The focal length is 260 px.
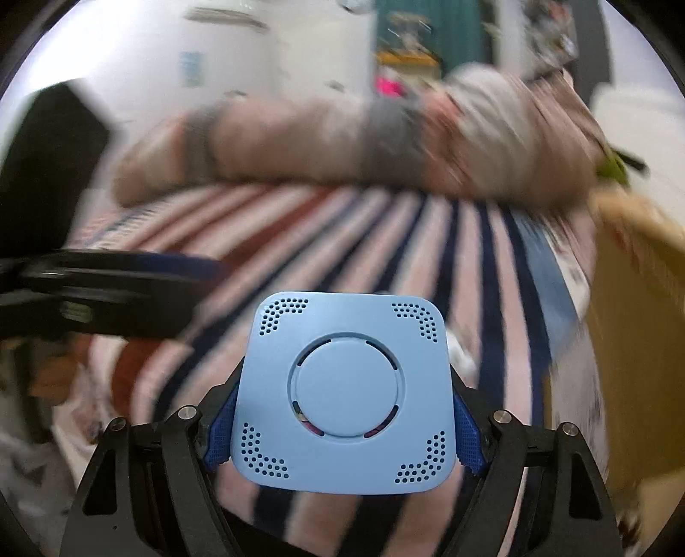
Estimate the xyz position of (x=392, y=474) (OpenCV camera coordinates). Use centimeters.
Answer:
(1.7, 6.0, 7.2)

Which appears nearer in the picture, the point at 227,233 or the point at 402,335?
the point at 402,335

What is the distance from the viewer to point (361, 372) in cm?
9.4

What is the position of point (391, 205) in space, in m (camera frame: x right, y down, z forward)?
(0.107, -0.184, 0.532)

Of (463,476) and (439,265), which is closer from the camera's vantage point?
(463,476)

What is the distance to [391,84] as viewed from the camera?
1.907 m

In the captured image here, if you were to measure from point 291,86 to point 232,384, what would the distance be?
3.674m

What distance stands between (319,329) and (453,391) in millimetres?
59

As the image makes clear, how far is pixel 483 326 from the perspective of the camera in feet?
0.865

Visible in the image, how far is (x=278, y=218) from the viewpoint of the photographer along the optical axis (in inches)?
19.35

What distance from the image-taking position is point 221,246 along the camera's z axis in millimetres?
416

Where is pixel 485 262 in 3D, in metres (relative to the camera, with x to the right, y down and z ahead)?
(0.220, -0.047, 0.361)

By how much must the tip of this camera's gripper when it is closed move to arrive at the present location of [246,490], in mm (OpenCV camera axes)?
(-73, 113, 20)

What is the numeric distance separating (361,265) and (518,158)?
0.429 meters

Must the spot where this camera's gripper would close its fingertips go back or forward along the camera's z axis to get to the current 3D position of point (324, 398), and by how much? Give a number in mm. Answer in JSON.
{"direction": "back", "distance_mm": 41}

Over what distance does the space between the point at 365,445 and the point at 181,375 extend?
226 millimetres

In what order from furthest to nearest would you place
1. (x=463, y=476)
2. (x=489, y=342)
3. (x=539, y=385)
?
1. (x=489, y=342)
2. (x=539, y=385)
3. (x=463, y=476)

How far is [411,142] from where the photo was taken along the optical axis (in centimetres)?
50.7

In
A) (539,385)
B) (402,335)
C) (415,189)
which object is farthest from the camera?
(415,189)

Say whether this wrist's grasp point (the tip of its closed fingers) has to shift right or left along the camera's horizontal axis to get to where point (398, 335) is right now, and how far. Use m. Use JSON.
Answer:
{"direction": "right", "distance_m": 0.022}

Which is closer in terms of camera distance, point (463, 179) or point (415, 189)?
point (463, 179)

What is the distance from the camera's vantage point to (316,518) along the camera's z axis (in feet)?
0.445

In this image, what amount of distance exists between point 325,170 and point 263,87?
115.36 inches

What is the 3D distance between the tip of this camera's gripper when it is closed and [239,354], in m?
0.158

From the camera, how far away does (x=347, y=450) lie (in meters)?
0.077

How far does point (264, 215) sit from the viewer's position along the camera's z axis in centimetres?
50.7

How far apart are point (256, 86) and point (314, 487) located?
3449 mm
